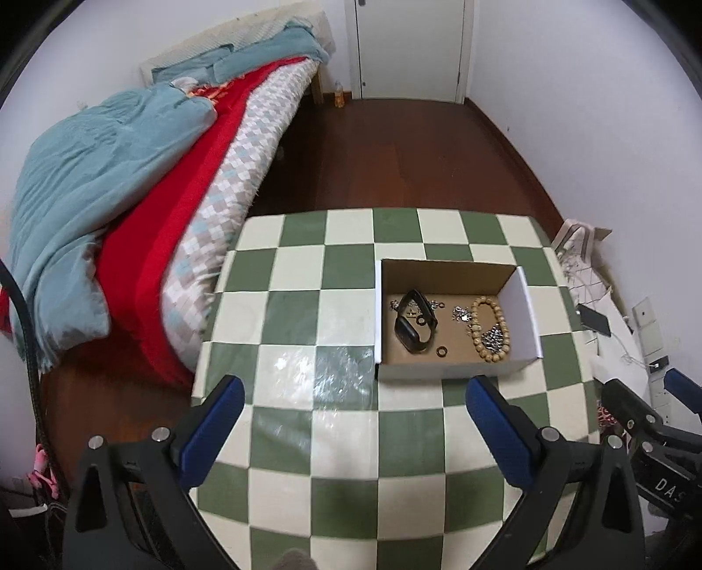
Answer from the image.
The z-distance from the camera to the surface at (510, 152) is 1258 millimetres.
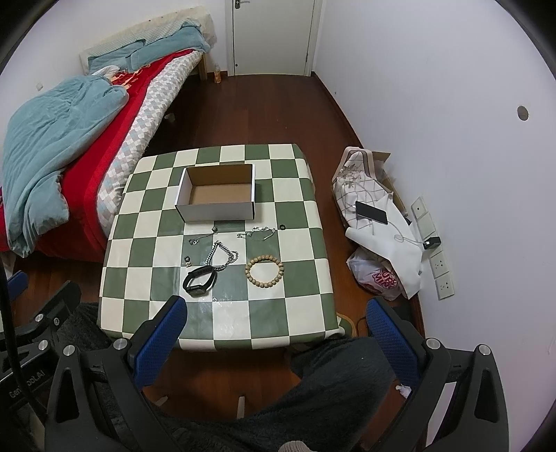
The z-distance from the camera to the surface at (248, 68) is 1840 millimetres.
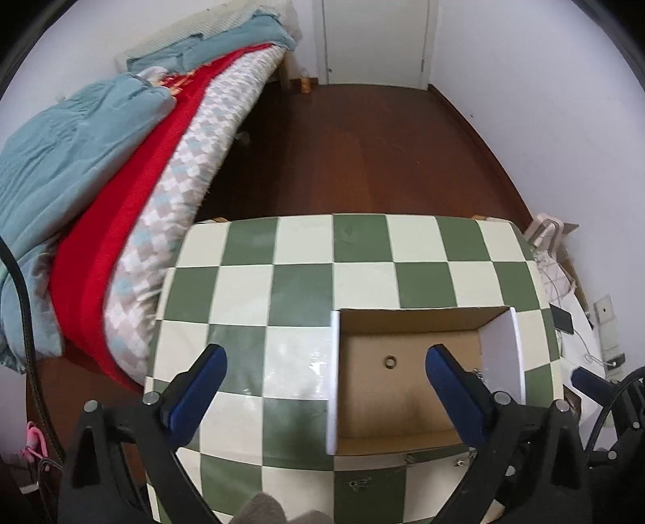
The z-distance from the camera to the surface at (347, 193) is 977 millimetres.
